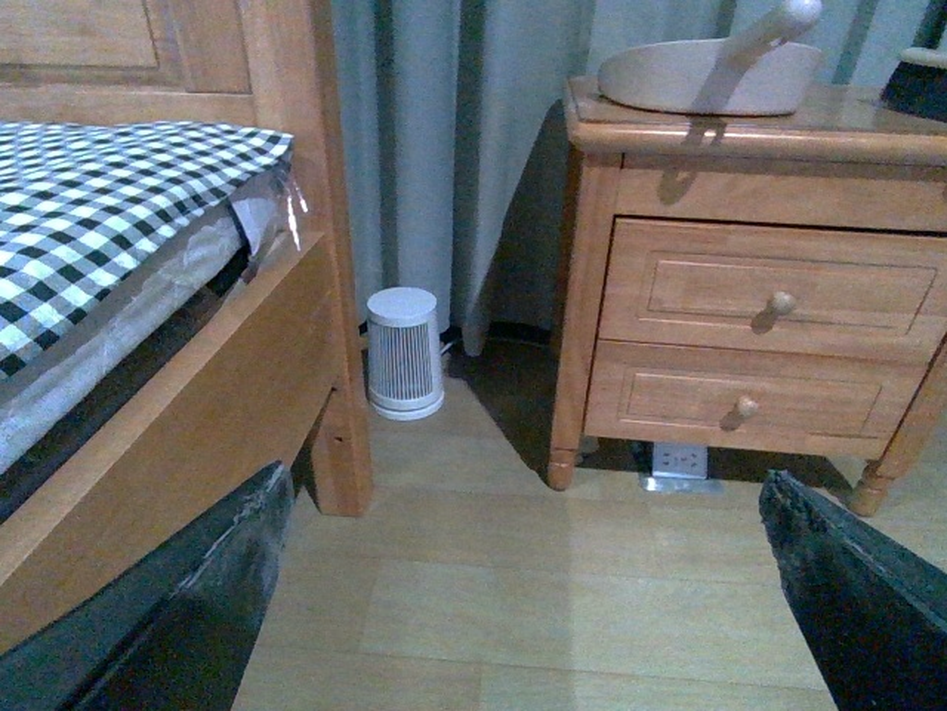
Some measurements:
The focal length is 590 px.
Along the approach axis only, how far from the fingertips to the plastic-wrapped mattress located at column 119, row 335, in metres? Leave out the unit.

0.200

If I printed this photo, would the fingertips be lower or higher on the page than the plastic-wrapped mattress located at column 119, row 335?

lower

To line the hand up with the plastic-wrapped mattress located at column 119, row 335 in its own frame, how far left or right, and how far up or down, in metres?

0.199 left, 0.077 down

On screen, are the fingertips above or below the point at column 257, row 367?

below

